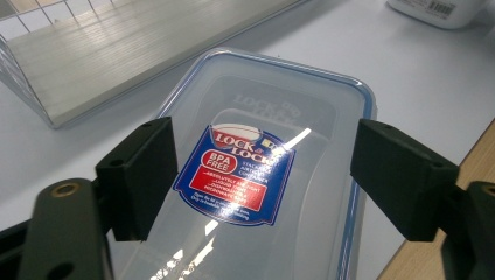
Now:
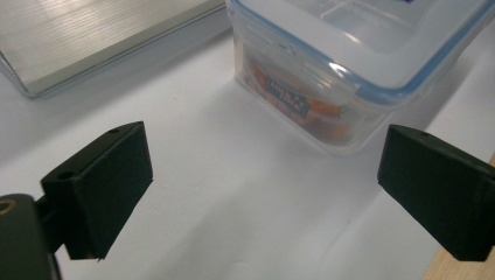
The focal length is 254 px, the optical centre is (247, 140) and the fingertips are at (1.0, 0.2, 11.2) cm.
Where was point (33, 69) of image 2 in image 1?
[57, 105]
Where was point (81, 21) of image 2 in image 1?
[97, 62]
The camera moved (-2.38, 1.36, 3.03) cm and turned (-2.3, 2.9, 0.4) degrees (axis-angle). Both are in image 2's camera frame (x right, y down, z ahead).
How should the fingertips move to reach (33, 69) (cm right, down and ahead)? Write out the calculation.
Same point in image 1: (57, 105)
Lens distortion: small
With the camera's turn undone = (57, 105) rotated by (2.3, -2.9, -0.4) degrees = (35, 94)
Parallax in y = 94 − 69 = 25 px
Pixels from centre = 94 − 140 = -46 px
Depth = (focal length × move down − pixels from centre × move ahead) ÷ parallax = (254 × 1.36 − (-46) × 3.03) ÷ 25 = (345.44 − (-139.38)) ÷ 25 = 484.82 ÷ 25 = 19.4 cm
Right of the camera ≈ -16.5 cm
Down from the camera ≈ -5.5 cm
Offset = (right, down, depth) − fingertips = (-16.5, -5.5, 19.4) − (1.0, 0.2, 11.2) = (-17.5, -5.7, 8.2) cm
Would the fingertips close on that exact spot? no
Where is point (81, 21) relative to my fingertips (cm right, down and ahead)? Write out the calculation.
Same point in image 1: (97, 62)
Lens distortion: small
With the camera's turn undone = (97, 62) rotated by (2.3, -2.9, -0.4) degrees = (76, 49)
Parallax in y = 49 − 21 = 28 px
Pixels from centre = 49 − 140 = -91 px
Depth = (focal length × move down − pixels from centre × move ahead) ÷ parallax = (254 × 1.36 − (-91) × 3.03) ÷ 28 = (345.44 − (-275.73)) ÷ 28 = 621.17 ÷ 28 = 22.2 cm
Right of the camera ≈ -14.7 cm
Down from the camera ≈ -10.5 cm
Offset = (right, down, depth) − fingertips = (-14.7, -10.5, 22.2) − (1.0, 0.2, 11.2) = (-15.7, -10.7, 11.0) cm
Would the fingertips close on that exact spot? no
